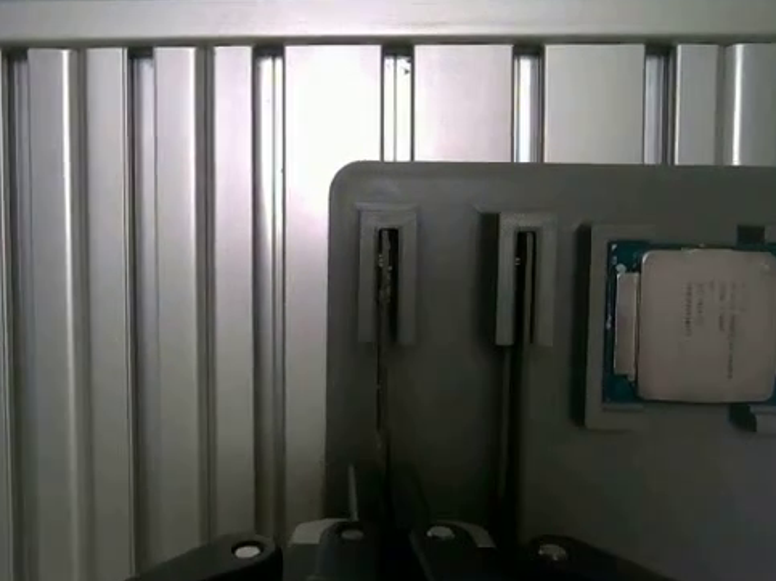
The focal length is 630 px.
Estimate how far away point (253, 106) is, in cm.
19.7
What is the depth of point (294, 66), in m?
0.20
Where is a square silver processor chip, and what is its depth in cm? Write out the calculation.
Location: (710, 302)
Edge pixels: (706, 402), (710, 250)
Size in pixels = √((710 - 706)² + (402 - 250)²) = 152 px
Real size ≈ 4.3 cm
Distance = focal length × real size / size in pixels = 630 × 4.3 / 152 = 17.8 cm
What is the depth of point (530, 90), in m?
0.19
